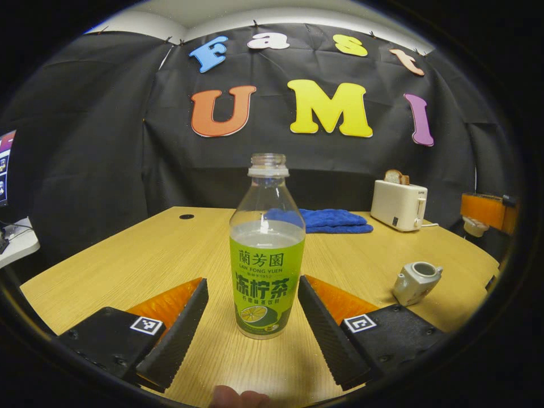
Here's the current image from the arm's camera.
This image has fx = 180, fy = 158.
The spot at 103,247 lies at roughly 290 mm from the camera.
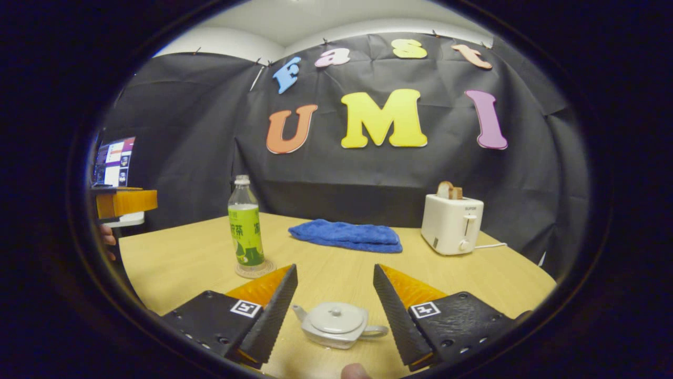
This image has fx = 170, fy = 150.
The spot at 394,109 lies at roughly 577 mm from the camera.
